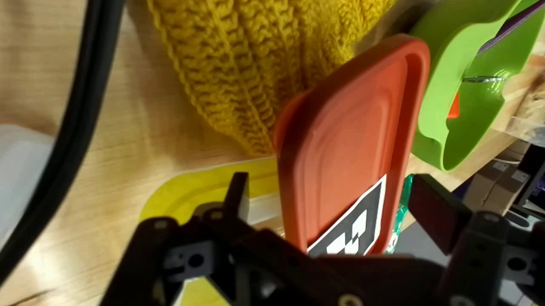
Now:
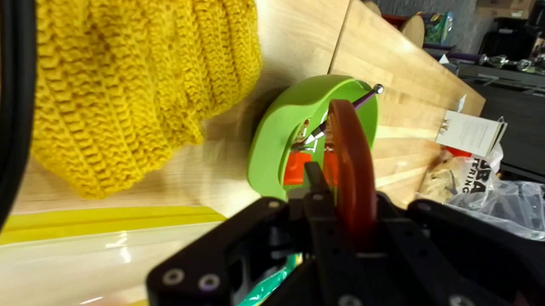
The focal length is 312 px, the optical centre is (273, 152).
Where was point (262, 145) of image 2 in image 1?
[438, 78]
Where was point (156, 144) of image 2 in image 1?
hidden
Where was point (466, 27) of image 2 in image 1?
out of view
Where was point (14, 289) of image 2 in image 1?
hidden
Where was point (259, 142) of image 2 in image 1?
[436, 74]
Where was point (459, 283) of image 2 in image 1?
on the gripper
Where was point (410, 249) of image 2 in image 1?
on the gripper
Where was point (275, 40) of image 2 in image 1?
out of view
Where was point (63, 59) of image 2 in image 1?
out of view
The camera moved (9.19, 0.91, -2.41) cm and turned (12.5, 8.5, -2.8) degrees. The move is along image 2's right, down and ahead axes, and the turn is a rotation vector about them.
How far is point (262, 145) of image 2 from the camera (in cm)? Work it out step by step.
Same point in image 1: (438, 78)
Lens distortion: small
With the camera's turn undone = (438, 78) rotated by (-12.5, -8.5, 2.8) degrees = (381, 156)
Shift in x = 381 - 262 = 119 px
Pixels from centre = 381 - 273 = 108 px
Depth = (focal length × move right - pixels from centre × move ahead) / shift = (312 × 9.19 - 108 × (-2.41)) / 119 = (2867.28 - (-260.28)) / 119 = 3127.56 / 119 = 26.3 cm
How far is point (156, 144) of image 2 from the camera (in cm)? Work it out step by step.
Same point in image 1: hidden, so can't triangulate
Depth by eye ≈ 23.5 cm
